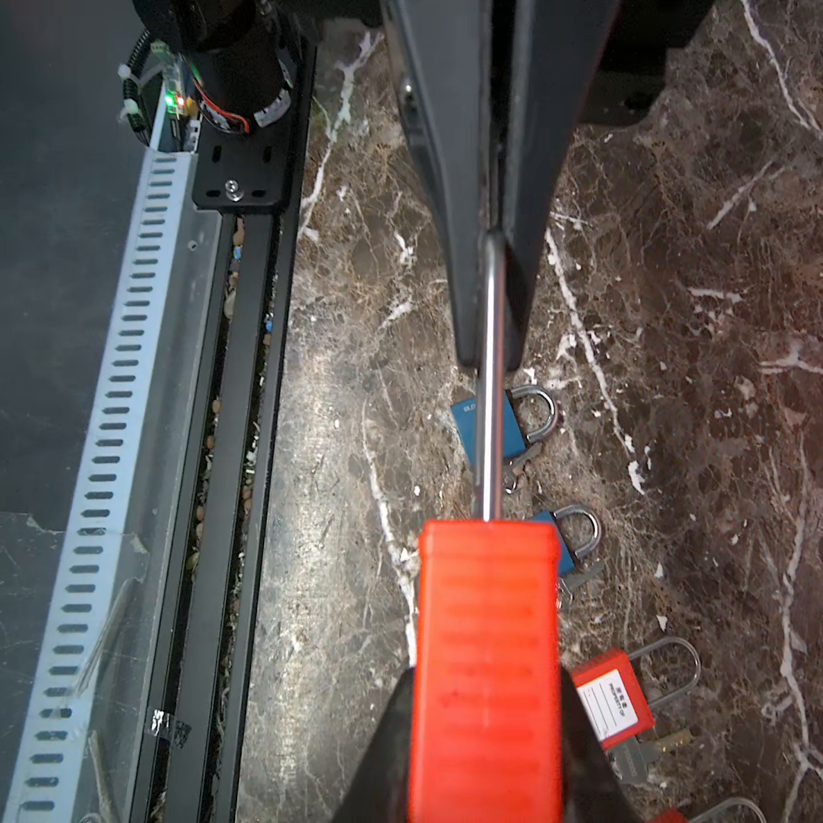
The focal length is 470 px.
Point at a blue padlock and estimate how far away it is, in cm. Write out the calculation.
Location: (517, 440)
Opposite edges: (530, 384), (530, 447)
Size in pixels = 447 - 384 = 63 px
Physical size: about 4.2 cm
Depth = focal length * physical size / size in pixels = 470 * 4.2 / 63 = 31.3 cm
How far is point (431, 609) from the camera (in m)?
0.066
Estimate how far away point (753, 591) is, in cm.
29.9
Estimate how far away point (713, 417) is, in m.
0.328
